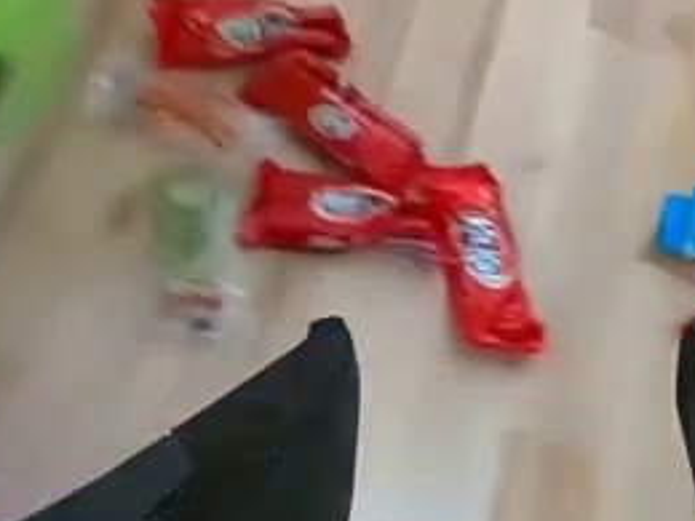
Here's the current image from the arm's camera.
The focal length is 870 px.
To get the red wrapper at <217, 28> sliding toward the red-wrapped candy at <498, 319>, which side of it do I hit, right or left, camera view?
left
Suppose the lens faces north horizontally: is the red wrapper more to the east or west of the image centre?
west
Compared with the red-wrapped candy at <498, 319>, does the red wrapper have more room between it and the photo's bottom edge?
yes
